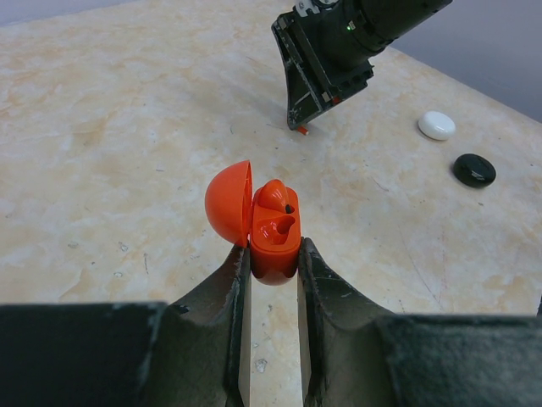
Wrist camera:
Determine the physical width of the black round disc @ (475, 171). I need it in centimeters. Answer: About 4.7 centimeters
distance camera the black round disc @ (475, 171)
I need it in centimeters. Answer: About 39.4 centimeters
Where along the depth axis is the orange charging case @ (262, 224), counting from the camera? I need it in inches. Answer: About 5.3 inches
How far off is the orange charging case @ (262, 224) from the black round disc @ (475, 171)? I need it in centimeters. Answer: About 36.0 centimeters
